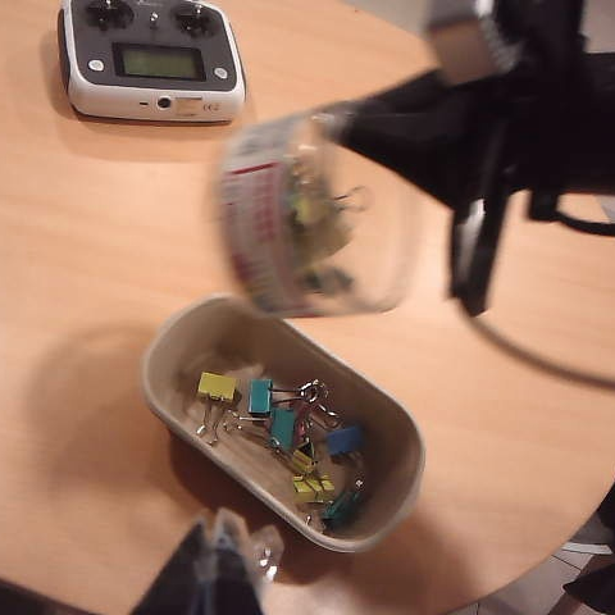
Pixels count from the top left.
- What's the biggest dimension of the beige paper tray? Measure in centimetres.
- 18.8 centimeters
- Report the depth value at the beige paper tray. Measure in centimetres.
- 42.1 centimeters
